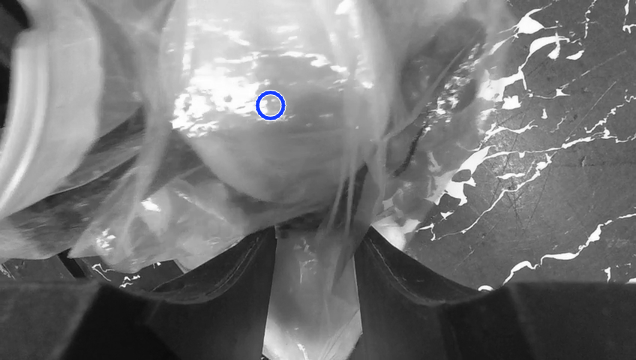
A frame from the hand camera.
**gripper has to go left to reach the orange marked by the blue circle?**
yes

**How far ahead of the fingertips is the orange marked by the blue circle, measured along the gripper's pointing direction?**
1.1 centimeters

